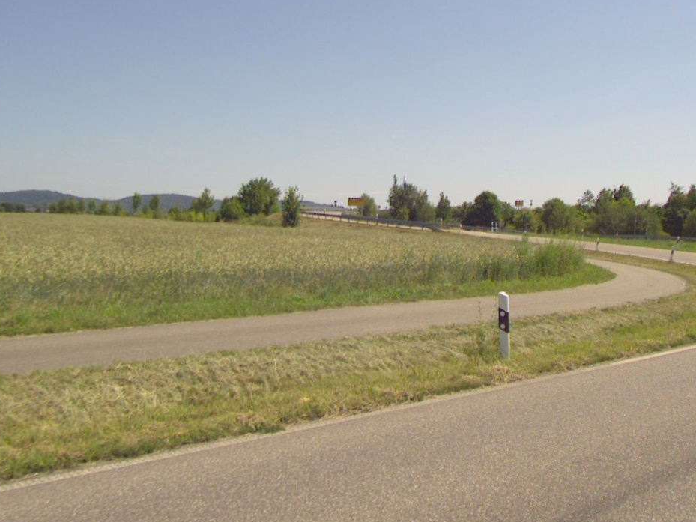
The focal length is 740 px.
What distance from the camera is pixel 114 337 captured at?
11.1m

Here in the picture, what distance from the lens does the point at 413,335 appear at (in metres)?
11.6

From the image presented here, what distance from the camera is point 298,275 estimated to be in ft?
55.8

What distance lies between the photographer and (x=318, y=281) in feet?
57.8

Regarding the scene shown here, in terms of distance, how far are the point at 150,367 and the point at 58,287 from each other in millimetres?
6435

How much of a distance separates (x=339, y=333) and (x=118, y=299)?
4.99m

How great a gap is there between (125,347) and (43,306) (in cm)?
347

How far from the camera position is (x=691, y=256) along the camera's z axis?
4836cm

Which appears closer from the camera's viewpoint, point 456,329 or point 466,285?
point 456,329

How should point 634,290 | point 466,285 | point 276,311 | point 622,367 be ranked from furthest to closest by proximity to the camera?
point 634,290, point 466,285, point 276,311, point 622,367

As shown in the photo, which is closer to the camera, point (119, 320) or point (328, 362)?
point (328, 362)

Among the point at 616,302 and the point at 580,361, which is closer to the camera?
the point at 580,361

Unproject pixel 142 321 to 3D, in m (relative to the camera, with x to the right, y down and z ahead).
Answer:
(-3.44, 0.98, 12.53)

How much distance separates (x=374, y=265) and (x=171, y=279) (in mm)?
6396

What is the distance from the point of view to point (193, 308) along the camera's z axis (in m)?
13.8

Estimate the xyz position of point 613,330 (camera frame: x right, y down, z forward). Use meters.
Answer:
(5.33, 1.34, 14.94)

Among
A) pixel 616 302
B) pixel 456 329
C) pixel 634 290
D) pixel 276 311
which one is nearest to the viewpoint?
pixel 456 329

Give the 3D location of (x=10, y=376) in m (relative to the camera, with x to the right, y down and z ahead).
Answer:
(-3.59, 1.18, 7.95)

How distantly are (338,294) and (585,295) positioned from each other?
7522mm

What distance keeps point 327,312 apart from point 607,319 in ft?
19.4

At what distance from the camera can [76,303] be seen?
44.9 ft

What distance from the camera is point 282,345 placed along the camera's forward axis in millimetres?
10178

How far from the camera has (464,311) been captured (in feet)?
50.4
